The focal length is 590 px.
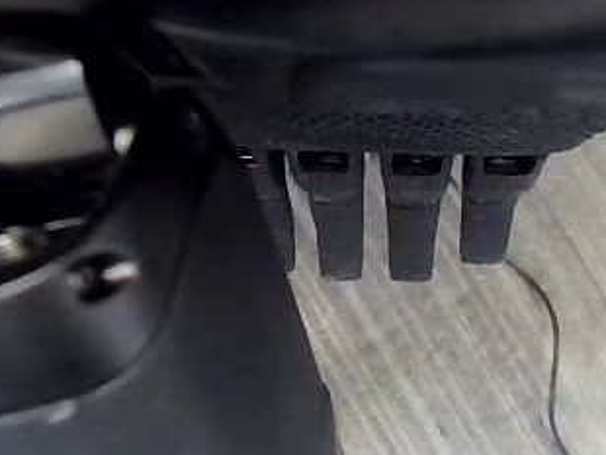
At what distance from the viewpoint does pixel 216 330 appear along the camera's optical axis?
0.068m

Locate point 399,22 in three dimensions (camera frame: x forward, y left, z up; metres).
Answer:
(0.052, -0.009, 0.018)

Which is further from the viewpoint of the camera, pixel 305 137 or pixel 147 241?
pixel 305 137

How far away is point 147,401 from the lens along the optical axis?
0.060m

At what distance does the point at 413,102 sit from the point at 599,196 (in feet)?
1.984

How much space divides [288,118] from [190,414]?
37mm

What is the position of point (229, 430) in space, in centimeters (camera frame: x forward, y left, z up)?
(6.9, 0.8, -2.3)

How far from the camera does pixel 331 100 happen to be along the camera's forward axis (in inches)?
2.62

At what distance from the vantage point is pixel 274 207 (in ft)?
0.462

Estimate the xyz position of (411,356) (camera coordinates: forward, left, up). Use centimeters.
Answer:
(59.4, -11.1, -13.3)

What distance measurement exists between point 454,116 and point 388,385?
0.554 meters

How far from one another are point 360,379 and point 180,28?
1.879 feet

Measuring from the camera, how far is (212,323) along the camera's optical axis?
0.220 ft

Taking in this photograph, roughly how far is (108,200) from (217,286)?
15 mm

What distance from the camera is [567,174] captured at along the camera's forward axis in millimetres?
594

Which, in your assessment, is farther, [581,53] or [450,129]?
[450,129]

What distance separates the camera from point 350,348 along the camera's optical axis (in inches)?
23.64

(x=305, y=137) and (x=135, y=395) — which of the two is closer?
(x=135, y=395)

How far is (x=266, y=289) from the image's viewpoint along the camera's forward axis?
3.10 inches

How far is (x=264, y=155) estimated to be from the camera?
0.401ft

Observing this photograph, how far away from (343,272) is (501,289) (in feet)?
1.511
